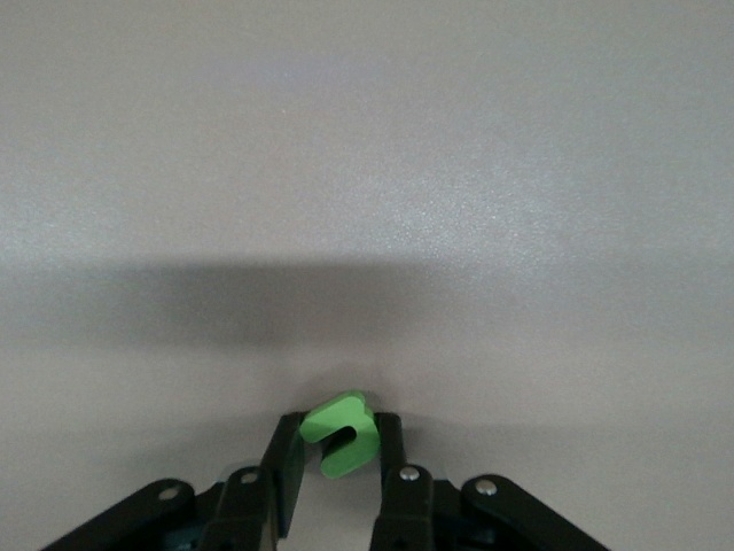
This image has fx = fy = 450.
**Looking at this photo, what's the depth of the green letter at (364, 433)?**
Approx. 14.5 cm.

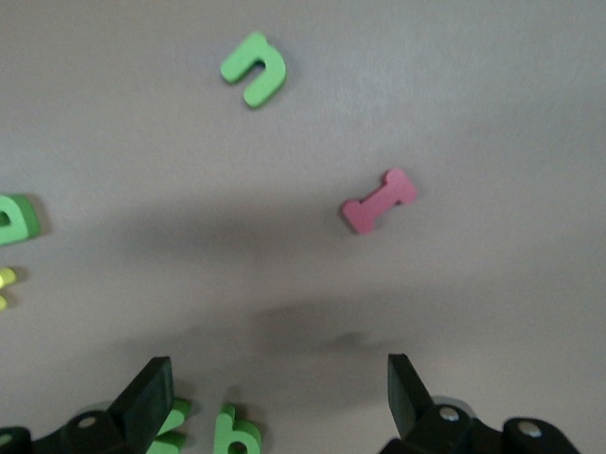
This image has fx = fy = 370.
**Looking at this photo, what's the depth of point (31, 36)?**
Approx. 16.1 cm.

